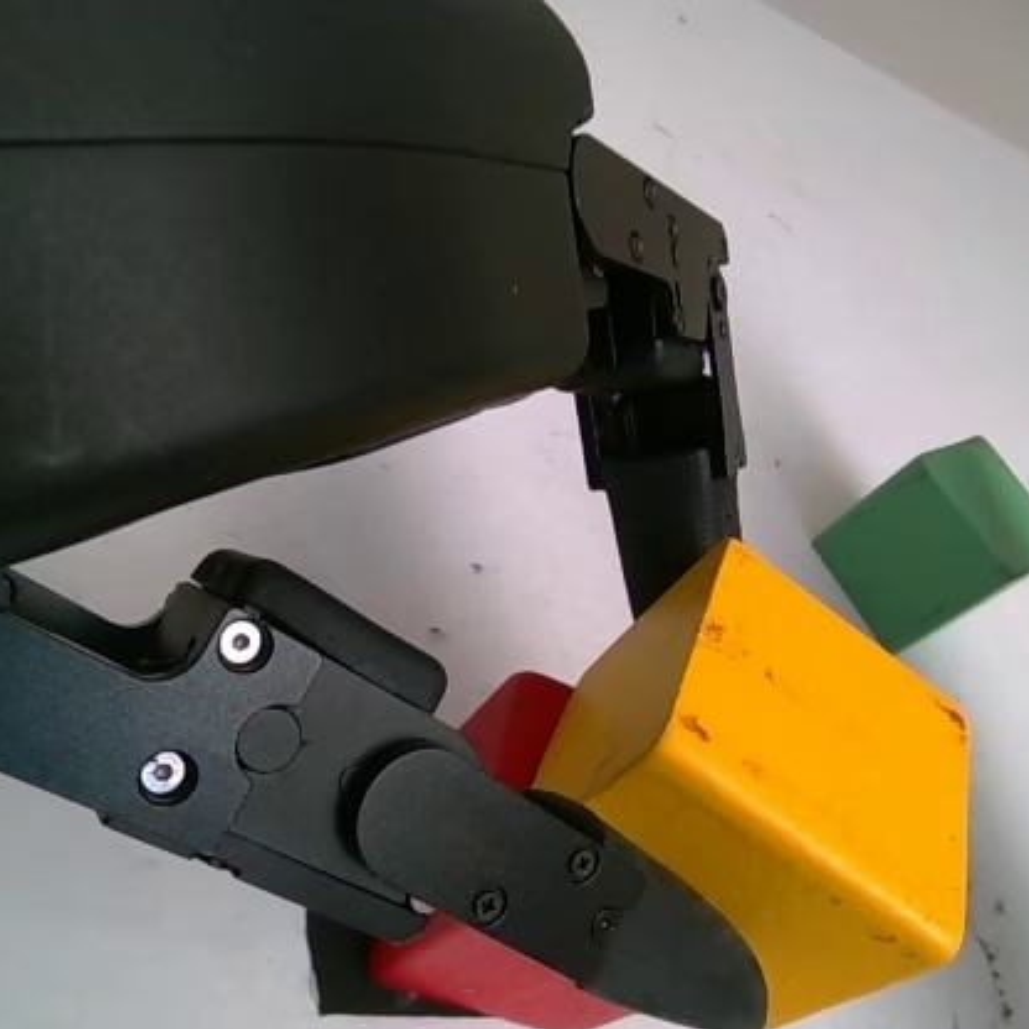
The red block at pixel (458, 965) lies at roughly 0.159 meters from the camera.
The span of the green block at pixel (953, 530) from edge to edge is 0.062 meters.
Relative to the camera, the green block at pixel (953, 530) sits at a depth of 0.287 meters.
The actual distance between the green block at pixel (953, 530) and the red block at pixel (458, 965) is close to 0.206 meters.
